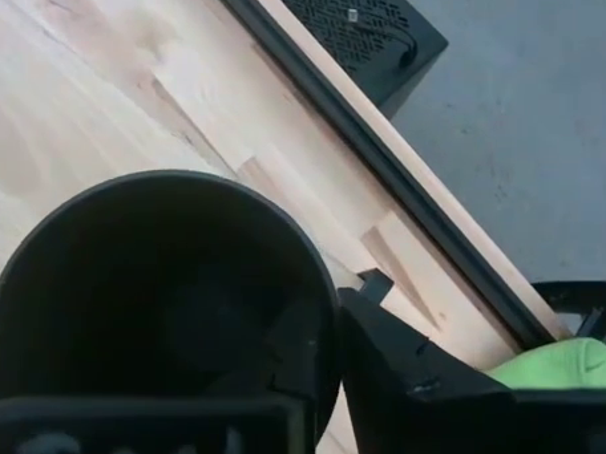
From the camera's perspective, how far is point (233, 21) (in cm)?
40.2

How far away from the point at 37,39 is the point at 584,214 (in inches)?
56.13

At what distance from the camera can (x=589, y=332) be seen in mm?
348

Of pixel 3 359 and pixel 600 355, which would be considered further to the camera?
pixel 600 355

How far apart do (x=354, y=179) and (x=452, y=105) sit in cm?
103.8

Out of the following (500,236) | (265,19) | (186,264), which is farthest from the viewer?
(500,236)

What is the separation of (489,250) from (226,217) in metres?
0.322

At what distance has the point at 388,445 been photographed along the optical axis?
65 millimetres

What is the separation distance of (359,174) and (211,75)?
16.2 centimetres

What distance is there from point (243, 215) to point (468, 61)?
1.406 m

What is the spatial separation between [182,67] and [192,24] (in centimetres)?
4.4

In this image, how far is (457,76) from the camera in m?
1.313

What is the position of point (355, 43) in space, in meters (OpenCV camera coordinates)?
(0.083, -0.292, 0.688)

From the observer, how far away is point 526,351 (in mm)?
377

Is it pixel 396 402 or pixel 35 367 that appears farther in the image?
pixel 35 367

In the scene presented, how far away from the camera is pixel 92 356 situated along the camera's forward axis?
0.398 feet

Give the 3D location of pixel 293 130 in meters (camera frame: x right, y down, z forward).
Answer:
(-0.009, -0.087, 0.391)

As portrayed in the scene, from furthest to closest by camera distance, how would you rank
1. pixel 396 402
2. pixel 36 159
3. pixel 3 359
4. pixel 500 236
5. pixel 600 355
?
pixel 500 236
pixel 600 355
pixel 36 159
pixel 3 359
pixel 396 402

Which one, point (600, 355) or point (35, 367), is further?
point (600, 355)

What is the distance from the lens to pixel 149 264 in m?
0.133

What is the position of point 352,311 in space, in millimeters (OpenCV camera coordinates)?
(10, 17, 90)

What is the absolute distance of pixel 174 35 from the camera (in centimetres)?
39.4

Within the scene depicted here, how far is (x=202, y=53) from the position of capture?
394 millimetres
